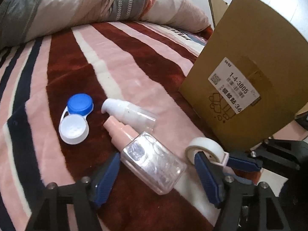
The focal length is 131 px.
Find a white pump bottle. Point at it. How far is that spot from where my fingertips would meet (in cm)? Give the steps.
Where the fingertips would meet: at (157, 152), depth ≈ 13.1 cm
White pump bottle: at (130, 115), depth ≈ 12.8 cm
Forward = object depth - fingertip depth = 12.8 - 13.1 = -0.3 cm
Right of the fingertips ≈ -2.7 cm
Down from the fingertips ≈ -3.8 cm
Total distance = sqrt(forward^2 + right^2 + down^2) = sqrt((-0.3)^2 + (-2.7)^2 + (-3.8)^2) = 4.7 cm
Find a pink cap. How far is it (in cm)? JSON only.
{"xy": [124, 135], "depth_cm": 11.1}
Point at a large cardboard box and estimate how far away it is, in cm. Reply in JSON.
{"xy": [254, 77], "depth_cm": 10.4}
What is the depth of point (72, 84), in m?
0.14
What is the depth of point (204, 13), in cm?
53.4
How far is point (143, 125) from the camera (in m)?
0.13
